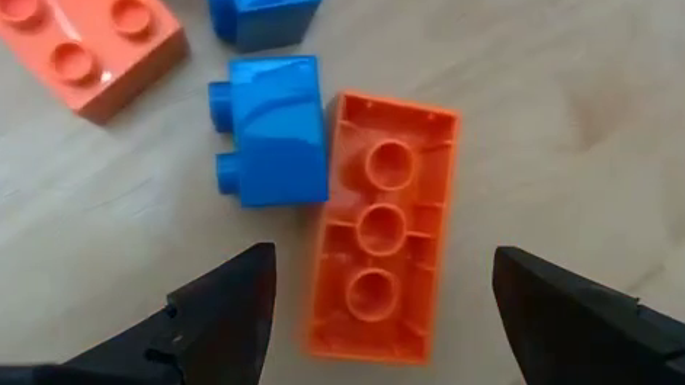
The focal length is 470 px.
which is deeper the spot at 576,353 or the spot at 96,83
the spot at 96,83

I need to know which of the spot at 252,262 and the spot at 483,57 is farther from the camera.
the spot at 483,57

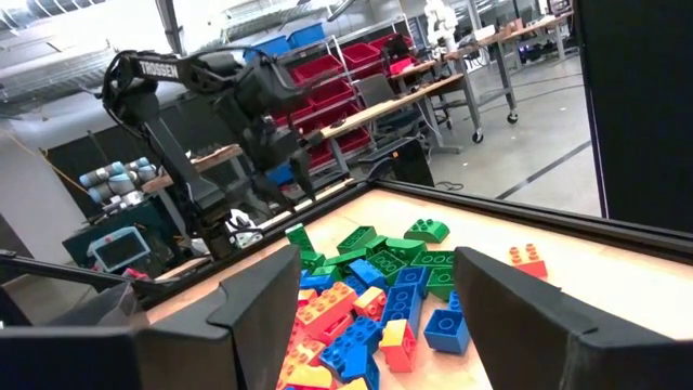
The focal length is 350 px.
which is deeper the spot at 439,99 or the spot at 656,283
the spot at 439,99

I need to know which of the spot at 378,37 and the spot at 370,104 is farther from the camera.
the spot at 378,37

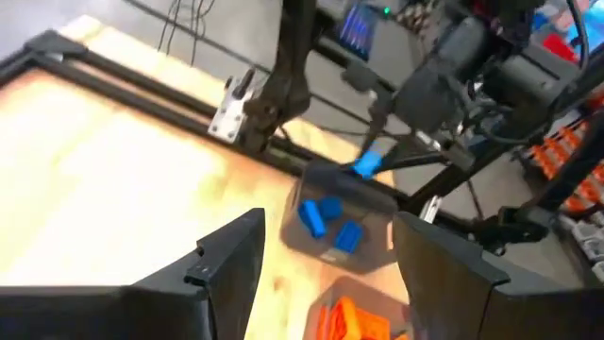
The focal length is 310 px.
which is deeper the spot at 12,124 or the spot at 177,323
the spot at 12,124

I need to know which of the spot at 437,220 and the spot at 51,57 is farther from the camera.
the spot at 437,220

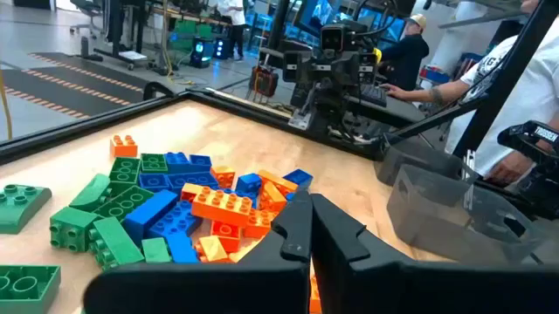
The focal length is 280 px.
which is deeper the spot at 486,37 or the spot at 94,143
the spot at 486,37

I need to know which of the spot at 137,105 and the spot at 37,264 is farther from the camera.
the spot at 137,105

